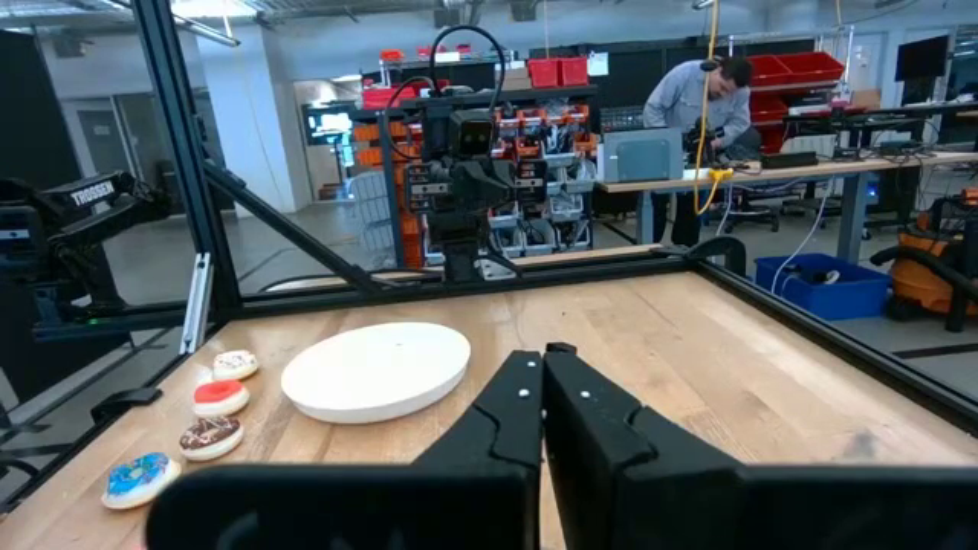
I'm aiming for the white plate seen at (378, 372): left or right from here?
left
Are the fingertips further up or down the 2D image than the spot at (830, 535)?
up
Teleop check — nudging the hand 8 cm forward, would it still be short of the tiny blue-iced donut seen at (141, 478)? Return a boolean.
true
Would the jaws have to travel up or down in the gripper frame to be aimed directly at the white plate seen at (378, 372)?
down
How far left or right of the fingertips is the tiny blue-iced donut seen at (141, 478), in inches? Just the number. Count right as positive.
-10.9
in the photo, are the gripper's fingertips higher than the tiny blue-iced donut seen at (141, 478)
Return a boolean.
true
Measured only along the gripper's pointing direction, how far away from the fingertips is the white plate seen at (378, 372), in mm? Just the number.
349
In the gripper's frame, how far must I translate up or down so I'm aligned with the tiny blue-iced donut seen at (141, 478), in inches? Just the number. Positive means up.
-8.6
